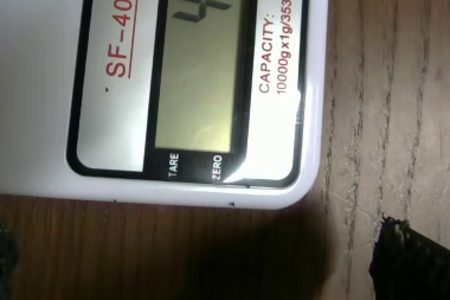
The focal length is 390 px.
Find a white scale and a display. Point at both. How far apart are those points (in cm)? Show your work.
White scale: pixel (70, 39), depth ≈ 9.0 cm
Display: pixel (204, 8), depth ≈ 9.7 cm
Offset across the image ≈ 3.3 cm
Depth offset = 9.7 - 9.0 = 0.7 cm
Total distance = √(offset across the image² + depth offset²) = √(3.3² + 0.7²) = 3.4 cm
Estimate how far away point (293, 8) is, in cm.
10.1
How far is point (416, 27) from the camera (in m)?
0.12
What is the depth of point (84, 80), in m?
0.09
